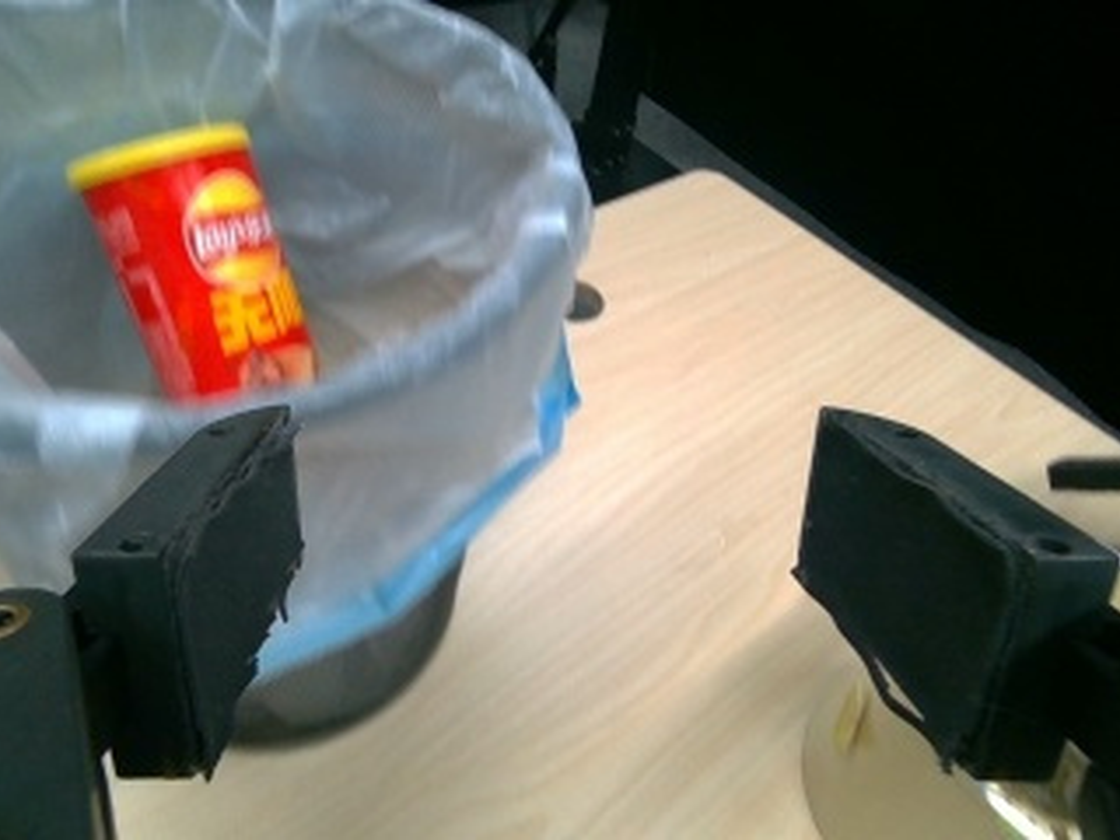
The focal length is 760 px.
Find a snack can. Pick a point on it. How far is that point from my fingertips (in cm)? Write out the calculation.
Where the fingertips would meet: at (555, 470), depth ≈ 11.4 cm
Snack can: at (201, 264), depth ≈ 27.8 cm
Forward = object depth − fingertip depth = 27.8 − 11.4 = 16.4 cm
Right of the fingertips ≈ -11.6 cm
Down from the fingertips ≈ -6.5 cm
Total distance = √(forward² + right² + down²) = √(16.4² + (-11.6)² + (-6.5)²) = 21.1 cm
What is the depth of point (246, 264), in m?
0.286
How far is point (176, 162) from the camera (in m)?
0.269
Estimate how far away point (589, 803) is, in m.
0.363
